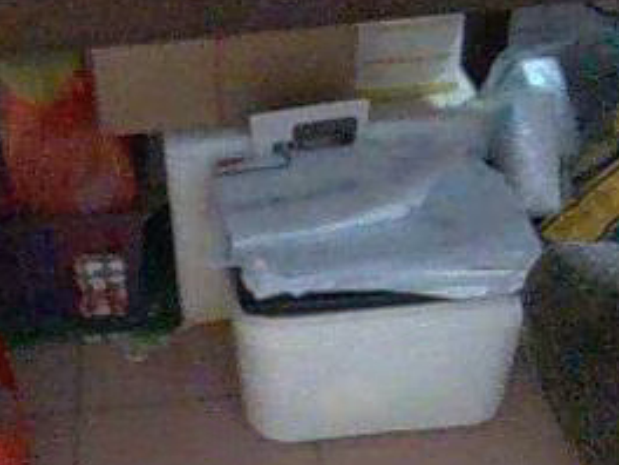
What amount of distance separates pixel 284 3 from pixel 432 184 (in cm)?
53.3

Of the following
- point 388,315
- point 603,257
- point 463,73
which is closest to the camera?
point 603,257

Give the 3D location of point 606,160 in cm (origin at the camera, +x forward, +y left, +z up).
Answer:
(109.2, -31.8, 7.8)

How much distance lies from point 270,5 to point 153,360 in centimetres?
77.0

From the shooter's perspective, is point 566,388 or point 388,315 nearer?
point 566,388

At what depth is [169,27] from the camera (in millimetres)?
553

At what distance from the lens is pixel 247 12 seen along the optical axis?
55.6 centimetres

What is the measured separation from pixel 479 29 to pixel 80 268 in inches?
23.13

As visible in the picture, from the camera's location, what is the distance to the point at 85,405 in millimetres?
1178

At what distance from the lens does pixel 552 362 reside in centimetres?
10.6

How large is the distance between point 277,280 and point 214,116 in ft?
0.797

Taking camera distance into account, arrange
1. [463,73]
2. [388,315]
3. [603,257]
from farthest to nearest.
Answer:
[463,73], [388,315], [603,257]

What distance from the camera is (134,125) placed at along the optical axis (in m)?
1.103

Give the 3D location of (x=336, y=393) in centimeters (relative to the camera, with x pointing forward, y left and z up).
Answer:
(109.1, -2.7, -17.9)

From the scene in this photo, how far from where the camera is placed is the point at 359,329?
40.22 inches

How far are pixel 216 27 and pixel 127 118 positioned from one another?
0.557 meters

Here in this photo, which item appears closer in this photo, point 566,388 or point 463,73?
point 566,388

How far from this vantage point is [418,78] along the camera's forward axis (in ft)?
3.865

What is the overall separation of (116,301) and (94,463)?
0.761 ft

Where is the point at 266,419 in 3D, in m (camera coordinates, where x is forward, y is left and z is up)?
(1.109, 0.052, -0.213)

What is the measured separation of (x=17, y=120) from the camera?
1129 mm

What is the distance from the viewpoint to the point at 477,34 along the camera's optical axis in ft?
4.029
